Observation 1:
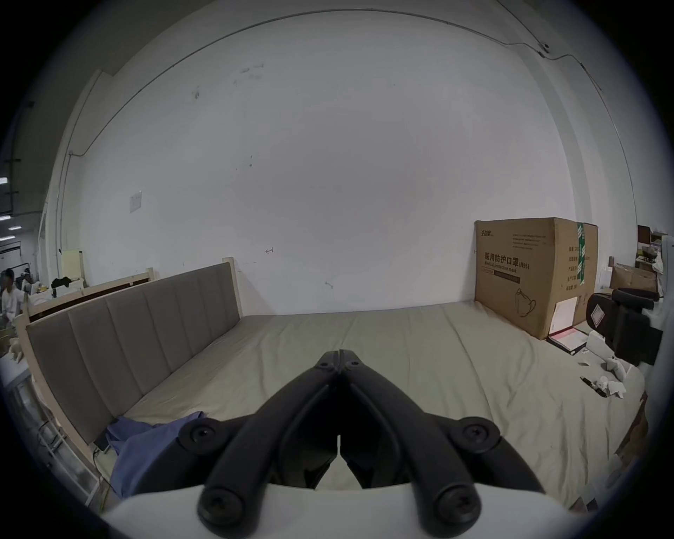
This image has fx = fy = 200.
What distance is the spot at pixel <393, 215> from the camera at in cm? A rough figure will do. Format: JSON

{"result_cm": 105}

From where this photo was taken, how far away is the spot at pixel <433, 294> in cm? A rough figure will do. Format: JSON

{"result_cm": 111}

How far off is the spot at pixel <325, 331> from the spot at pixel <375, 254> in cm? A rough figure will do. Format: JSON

{"result_cm": 50}

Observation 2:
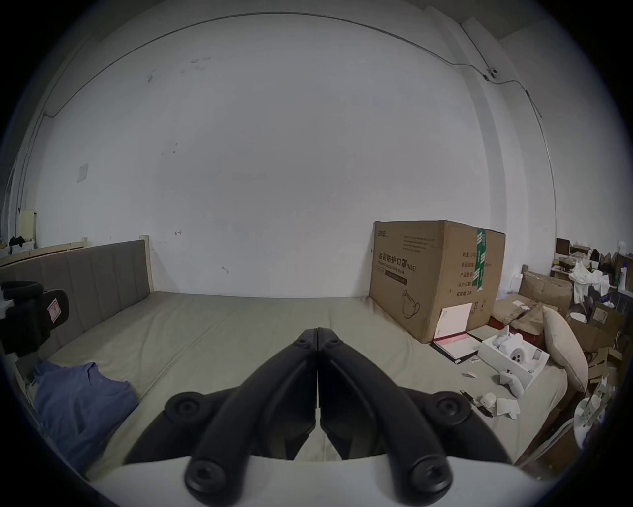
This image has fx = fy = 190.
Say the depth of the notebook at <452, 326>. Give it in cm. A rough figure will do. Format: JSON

{"result_cm": 64}

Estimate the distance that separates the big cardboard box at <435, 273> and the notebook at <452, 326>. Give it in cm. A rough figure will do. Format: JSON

{"result_cm": 28}

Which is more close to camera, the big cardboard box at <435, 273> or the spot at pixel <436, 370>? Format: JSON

{"result": "spot at pixel <436, 370>"}

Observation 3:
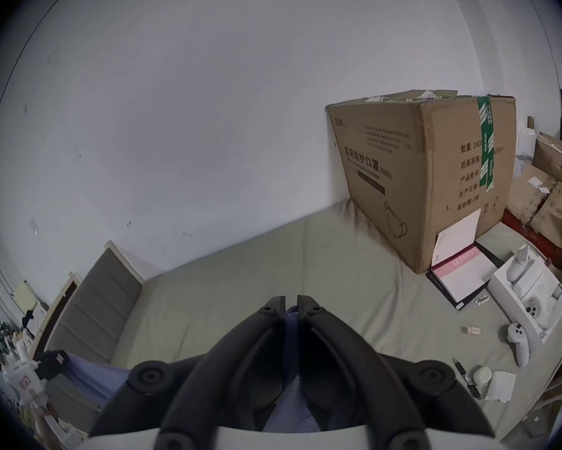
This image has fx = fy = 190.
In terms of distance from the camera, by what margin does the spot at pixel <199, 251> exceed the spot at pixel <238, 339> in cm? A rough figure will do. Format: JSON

{"result_cm": 102}

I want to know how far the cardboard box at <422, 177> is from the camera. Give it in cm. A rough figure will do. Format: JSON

{"result_cm": 35}

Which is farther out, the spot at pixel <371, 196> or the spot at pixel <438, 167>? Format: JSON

{"result": "spot at pixel <371, 196>"}

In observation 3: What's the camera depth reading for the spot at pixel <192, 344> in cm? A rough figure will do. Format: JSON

{"result_cm": 60}

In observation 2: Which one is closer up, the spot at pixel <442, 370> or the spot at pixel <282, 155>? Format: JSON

{"result": "spot at pixel <442, 370>"}

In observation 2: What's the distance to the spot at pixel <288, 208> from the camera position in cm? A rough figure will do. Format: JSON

{"result_cm": 107}

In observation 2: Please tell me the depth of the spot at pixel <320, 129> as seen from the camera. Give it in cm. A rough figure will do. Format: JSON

{"result_cm": 102}

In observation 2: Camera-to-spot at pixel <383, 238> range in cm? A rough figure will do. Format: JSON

{"result_cm": 105}

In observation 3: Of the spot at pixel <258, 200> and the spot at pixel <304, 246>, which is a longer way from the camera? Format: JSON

{"result": "spot at pixel <258, 200>"}

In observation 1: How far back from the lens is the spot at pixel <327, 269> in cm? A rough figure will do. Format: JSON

{"result_cm": 112}

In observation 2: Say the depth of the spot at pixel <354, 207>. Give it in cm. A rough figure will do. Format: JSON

{"result_cm": 113}

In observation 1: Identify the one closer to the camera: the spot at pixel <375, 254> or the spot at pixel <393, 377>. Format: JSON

{"result": "spot at pixel <393, 377>"}

